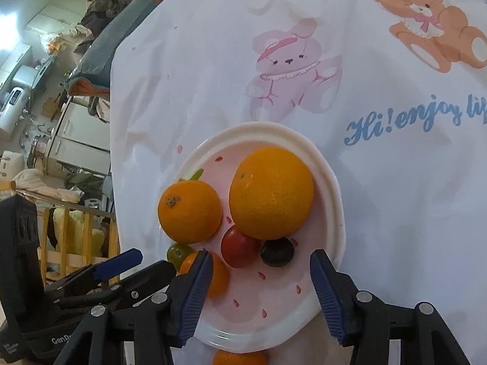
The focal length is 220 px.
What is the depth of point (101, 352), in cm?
4.3
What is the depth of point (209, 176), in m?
0.223
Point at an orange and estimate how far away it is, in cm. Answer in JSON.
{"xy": [189, 209], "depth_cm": 17.8}
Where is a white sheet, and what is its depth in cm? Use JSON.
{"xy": [450, 201], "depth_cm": 9.3}
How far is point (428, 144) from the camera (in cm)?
10.4
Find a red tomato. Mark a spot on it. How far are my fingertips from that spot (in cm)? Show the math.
Where the fingertips would meet: at (263, 260), depth ≈ 12.9 cm
Red tomato: at (239, 249), depth ≈ 16.4 cm
Forward = object depth − fingertip depth = 16.4 − 12.9 = 3.5 cm
Right of the fingertips ≈ -1.8 cm
Down from the fingertips ≈ 0.1 cm
Straight-line distance = √(forward² + right² + down²) = √(3.5² + (-1.8)² + 0.1²) = 3.9 cm
